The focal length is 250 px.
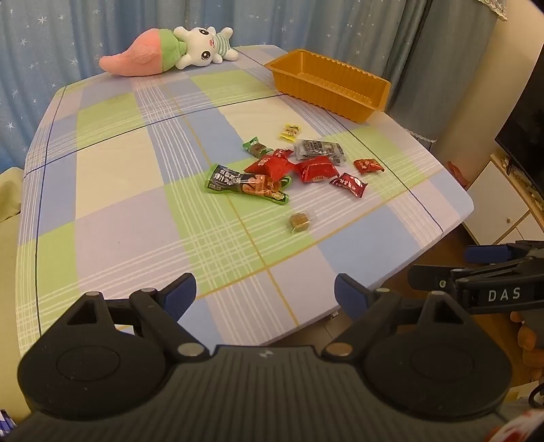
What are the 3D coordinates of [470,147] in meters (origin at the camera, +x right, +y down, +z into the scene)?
(1.375, -0.455, 1.245)

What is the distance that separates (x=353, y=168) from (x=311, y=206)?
4.87 inches

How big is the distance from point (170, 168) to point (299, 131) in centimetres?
24.0

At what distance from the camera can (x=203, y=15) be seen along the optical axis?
0.667 m

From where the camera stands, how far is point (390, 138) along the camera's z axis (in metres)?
0.488

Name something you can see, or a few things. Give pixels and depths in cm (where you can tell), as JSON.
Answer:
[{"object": "white cabinet", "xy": [503, 204]}, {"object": "yellow candy", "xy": [290, 132], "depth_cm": 43.2}, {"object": "grey packet", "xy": [320, 151], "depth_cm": 39.1}, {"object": "empty orange tray", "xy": [328, 83]}, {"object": "checked tablecloth", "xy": [136, 204], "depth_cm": 31.9}, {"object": "pink carrot", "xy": [163, 51], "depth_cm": 50.0}]

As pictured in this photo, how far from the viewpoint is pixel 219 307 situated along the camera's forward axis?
25.3 cm

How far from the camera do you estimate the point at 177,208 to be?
1.062 feet

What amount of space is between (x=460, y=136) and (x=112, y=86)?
1.902 metres

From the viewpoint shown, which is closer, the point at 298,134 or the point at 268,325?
the point at 268,325

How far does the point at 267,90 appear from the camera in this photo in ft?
1.792

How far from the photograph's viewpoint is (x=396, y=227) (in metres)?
0.342

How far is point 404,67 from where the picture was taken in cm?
113.2

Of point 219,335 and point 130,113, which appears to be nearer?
point 219,335

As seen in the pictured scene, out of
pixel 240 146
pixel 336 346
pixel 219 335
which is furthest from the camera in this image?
pixel 240 146

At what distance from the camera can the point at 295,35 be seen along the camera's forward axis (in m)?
0.918

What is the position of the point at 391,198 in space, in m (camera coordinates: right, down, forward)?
(0.204, -0.029, 0.376)

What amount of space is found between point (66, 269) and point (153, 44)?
548mm
